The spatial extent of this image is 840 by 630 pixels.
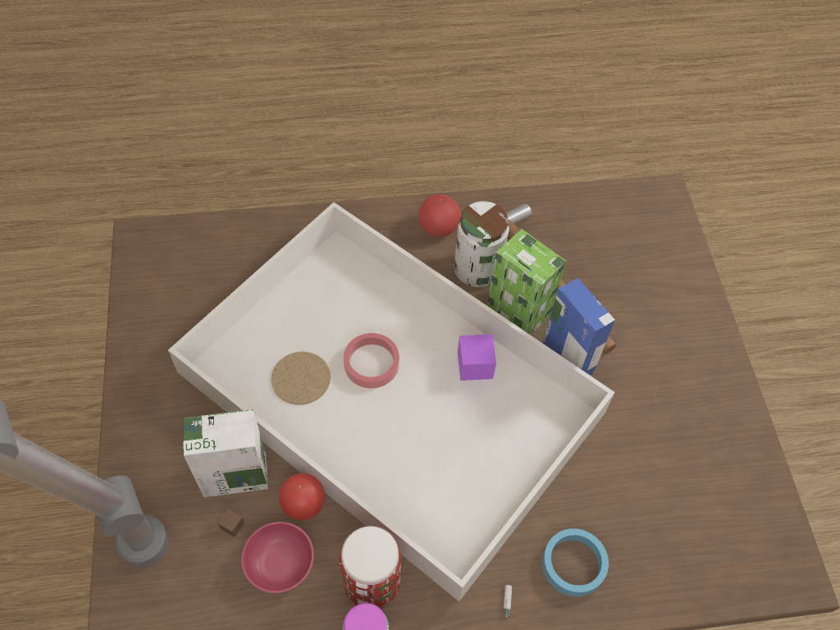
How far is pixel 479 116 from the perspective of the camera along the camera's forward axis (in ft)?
9.332

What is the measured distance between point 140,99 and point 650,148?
1.597 m

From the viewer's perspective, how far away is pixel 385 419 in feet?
4.875

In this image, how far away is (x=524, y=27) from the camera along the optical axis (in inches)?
120.87

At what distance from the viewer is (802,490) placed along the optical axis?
87.13 inches

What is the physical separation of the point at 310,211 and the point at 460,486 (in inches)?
24.09

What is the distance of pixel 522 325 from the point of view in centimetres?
156.5

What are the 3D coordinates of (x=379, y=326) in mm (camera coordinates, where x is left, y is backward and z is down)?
(71, -1579, 21)

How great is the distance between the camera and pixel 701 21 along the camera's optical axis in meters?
3.112

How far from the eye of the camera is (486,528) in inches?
54.85

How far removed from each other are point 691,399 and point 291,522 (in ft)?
2.272

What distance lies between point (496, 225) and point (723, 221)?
1.369 m

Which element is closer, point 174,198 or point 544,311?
point 544,311

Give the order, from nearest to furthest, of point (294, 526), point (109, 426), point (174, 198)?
point (294, 526)
point (109, 426)
point (174, 198)

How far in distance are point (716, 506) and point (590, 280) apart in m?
0.454

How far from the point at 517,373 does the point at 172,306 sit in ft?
2.015

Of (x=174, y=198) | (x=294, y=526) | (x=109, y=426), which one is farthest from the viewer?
(x=174, y=198)

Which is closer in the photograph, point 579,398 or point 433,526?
point 433,526

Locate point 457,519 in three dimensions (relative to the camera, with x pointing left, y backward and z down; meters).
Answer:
(-0.058, -1.399, 0.317)

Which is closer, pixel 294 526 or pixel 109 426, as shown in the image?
pixel 294 526

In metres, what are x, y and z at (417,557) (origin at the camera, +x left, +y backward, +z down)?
(0.003, -1.319, 0.353)

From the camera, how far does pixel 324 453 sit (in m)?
1.451

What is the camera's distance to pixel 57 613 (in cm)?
200.9
